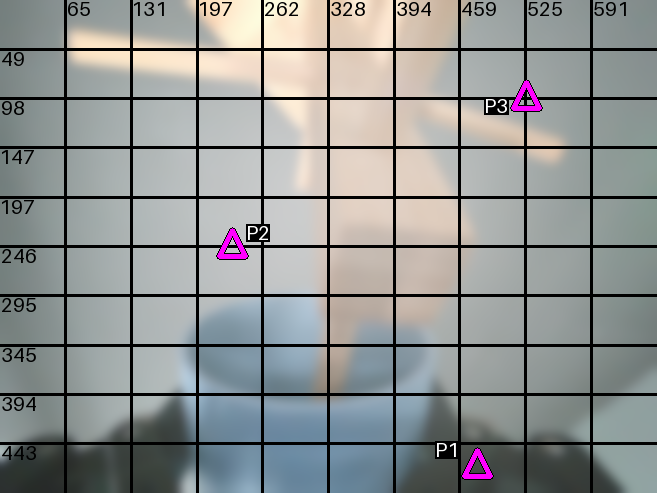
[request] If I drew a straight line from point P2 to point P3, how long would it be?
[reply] They're about 36.7 cm apart.
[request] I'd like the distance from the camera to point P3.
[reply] The depth is 39.5 cm.
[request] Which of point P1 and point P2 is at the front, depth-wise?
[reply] Point P1, by the look of it.
